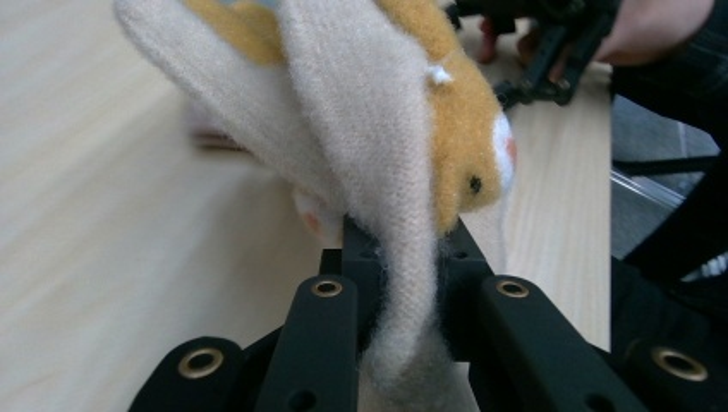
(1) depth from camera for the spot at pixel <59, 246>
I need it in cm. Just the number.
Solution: 16.8
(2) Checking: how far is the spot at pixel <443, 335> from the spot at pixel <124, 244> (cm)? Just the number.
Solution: 16.0
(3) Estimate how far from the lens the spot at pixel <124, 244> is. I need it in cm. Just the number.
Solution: 17.5
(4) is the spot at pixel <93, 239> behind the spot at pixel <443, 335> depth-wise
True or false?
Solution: True.
